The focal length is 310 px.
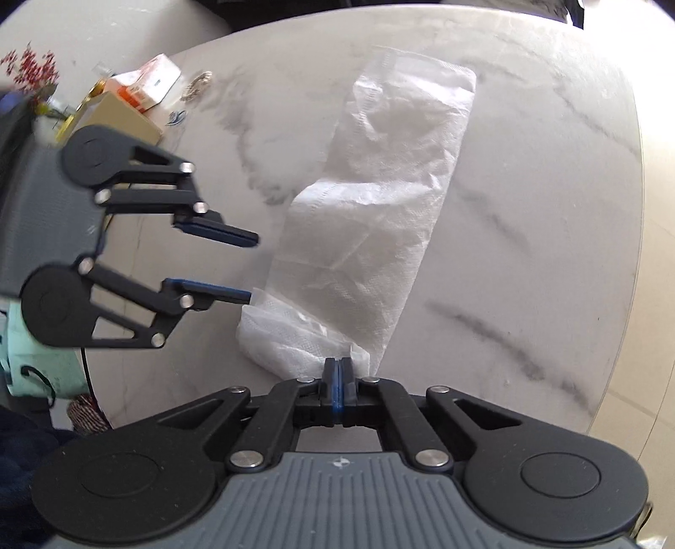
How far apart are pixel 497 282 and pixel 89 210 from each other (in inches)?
8.85

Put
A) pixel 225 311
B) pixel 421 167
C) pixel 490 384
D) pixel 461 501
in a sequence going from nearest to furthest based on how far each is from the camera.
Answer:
1. pixel 461 501
2. pixel 490 384
3. pixel 421 167
4. pixel 225 311

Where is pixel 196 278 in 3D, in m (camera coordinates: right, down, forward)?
(-0.116, -0.011, 0.236)

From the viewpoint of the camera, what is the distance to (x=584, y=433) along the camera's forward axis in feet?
0.364

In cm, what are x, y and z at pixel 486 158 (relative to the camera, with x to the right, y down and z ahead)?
(9.4, -8.5, 17.3)

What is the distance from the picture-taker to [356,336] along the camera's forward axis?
0.155 metres

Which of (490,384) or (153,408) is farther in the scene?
(153,408)

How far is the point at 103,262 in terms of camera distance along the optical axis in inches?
12.70

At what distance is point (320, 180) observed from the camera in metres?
0.175

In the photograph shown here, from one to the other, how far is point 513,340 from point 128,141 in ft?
0.813

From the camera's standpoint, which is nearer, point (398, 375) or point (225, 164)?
point (398, 375)

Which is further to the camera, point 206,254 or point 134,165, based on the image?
point 206,254

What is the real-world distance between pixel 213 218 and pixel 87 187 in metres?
0.086

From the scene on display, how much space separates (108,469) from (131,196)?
155 millimetres

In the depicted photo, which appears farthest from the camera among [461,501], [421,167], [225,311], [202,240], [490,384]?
[202,240]

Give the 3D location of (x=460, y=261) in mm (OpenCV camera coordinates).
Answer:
(66, -17, 163)

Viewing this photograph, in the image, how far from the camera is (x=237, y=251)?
8.90 inches

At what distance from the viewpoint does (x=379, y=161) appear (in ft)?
0.548

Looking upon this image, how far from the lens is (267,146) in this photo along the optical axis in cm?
25.3

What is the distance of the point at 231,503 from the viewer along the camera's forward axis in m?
0.042

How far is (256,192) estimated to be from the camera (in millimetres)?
238

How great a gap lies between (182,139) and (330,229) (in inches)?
12.08

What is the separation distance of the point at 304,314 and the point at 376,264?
45mm
